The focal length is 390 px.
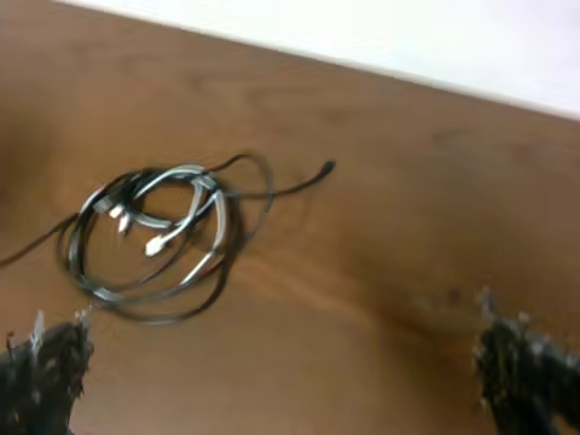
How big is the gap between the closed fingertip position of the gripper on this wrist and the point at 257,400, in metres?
0.260

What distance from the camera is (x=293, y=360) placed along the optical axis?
0.342 metres

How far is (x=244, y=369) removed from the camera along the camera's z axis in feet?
1.109

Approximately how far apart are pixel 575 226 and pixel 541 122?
14.8 centimetres

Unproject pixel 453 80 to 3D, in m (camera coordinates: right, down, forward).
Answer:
(0.213, -0.179, 0.518)

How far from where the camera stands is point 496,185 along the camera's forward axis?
44.1 centimetres

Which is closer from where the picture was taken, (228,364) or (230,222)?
(228,364)

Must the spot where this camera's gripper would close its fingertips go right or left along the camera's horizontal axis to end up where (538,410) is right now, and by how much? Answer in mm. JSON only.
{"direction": "right", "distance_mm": 49}

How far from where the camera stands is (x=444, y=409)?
1.063 ft

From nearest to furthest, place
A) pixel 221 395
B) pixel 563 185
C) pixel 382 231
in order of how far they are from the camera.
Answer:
pixel 221 395
pixel 382 231
pixel 563 185

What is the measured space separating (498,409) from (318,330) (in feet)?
0.915

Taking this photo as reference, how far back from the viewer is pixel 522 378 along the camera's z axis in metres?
0.076

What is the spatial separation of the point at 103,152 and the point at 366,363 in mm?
376

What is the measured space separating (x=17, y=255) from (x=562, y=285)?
0.541 meters

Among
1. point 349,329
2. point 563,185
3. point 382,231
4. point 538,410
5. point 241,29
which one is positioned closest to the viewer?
point 538,410

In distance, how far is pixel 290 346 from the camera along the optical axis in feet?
1.143

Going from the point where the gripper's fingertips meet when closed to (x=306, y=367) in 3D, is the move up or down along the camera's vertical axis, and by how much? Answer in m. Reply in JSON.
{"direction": "down", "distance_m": 0.095}

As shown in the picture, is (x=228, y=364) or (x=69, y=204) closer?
(x=228, y=364)

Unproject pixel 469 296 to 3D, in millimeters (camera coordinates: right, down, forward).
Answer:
(168, 74, 374)

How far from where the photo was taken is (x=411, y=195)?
1.423 feet

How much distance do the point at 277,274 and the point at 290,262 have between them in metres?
0.018

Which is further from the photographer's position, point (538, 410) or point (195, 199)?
point (195, 199)

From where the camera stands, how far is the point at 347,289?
0.377 meters

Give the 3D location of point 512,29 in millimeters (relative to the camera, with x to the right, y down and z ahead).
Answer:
(249, -211, 445)

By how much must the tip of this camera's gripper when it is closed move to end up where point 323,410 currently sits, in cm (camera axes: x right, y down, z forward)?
(3.1, 12.4, 22.7)

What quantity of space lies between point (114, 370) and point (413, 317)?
0.272 m

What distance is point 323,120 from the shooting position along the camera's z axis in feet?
1.613
